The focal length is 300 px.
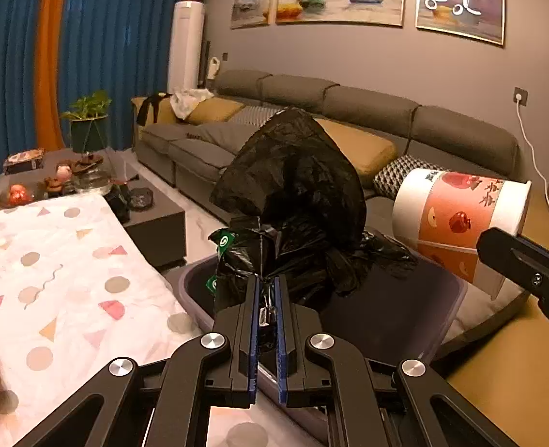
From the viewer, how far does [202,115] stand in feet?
7.329

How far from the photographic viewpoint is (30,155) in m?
1.204

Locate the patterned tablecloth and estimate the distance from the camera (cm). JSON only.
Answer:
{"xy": [53, 272], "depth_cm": 29.0}

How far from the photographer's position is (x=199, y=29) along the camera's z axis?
2591 millimetres

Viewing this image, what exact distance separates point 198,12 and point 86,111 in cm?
226.5

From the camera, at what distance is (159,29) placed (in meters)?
2.559

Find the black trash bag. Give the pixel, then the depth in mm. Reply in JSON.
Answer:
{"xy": [295, 189], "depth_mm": 147}

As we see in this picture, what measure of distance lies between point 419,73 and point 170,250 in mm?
1708

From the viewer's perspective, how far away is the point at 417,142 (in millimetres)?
1488

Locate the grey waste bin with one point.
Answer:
(440, 306)

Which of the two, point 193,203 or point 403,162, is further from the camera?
point 193,203

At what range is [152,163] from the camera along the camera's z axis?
2.249m

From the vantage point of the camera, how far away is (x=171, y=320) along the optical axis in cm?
27.4

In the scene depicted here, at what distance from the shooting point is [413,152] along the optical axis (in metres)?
1.511

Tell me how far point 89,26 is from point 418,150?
3.100 m

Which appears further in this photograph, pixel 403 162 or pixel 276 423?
pixel 403 162

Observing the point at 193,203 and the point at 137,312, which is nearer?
the point at 137,312

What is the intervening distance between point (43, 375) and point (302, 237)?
252mm

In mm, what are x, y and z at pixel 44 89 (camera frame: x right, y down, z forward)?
(-2197, -1257, 1958)

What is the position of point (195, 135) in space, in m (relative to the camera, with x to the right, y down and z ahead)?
(-0.540, -0.602, 1.918)
